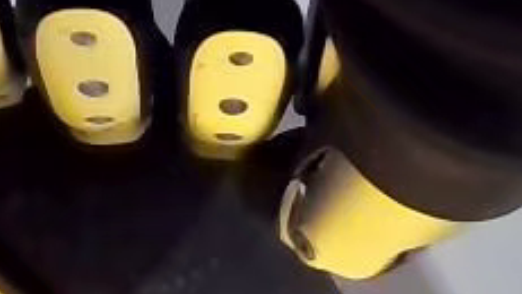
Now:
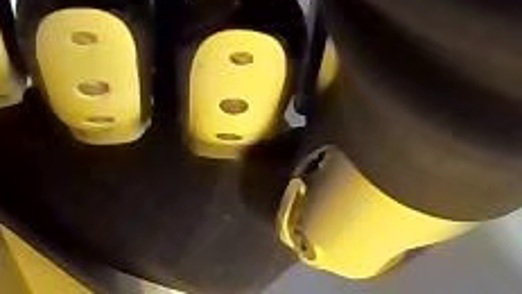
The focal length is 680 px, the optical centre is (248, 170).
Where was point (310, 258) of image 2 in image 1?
on the gripper
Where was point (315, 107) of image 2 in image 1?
on the gripper
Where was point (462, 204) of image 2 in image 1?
on the gripper
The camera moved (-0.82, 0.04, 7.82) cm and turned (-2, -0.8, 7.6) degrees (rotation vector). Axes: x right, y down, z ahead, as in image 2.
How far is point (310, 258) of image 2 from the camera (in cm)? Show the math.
In image 1: it moves with the camera, so can't triangulate
Depth ≈ 12.6 cm
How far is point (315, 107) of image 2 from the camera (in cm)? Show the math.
In image 1: it moves with the camera, so can't triangulate
Depth ≈ 10.8 cm
